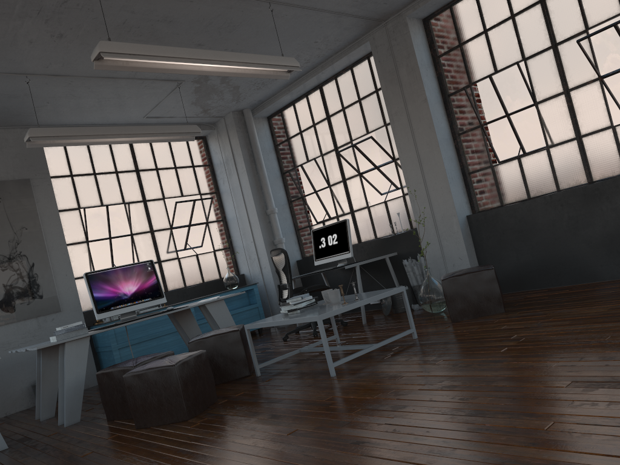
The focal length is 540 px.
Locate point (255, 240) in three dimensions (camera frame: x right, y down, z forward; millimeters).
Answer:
(-819, -101, 8020)

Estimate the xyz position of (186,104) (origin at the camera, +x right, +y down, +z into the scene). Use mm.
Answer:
(-1648, -1903, 7143)

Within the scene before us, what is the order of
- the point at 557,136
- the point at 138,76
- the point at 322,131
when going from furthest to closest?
1. the point at 322,131
2. the point at 138,76
3. the point at 557,136

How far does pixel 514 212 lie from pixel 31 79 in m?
5.03

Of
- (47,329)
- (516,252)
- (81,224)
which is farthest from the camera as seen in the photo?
(81,224)

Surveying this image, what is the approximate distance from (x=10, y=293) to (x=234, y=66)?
376cm

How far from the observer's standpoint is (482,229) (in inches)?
228

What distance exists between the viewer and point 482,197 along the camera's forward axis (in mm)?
5898

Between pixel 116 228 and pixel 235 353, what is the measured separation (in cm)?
358

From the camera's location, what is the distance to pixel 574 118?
5.04m

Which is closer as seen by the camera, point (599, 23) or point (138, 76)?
point (599, 23)

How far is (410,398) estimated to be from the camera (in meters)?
2.83

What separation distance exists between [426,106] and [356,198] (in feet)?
5.87

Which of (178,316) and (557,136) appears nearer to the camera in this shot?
(557,136)

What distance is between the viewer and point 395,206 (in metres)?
6.81

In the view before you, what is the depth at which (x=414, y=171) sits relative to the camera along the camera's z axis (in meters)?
6.11

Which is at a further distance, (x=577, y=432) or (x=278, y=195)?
(x=278, y=195)

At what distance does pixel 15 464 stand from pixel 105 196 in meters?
4.45

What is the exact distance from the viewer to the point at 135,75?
5.84 meters

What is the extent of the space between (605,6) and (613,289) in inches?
97.6

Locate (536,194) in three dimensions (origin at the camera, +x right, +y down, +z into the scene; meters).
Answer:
(2.30, -0.54, 5.45)

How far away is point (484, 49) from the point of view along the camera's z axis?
560 cm

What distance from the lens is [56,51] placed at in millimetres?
4921
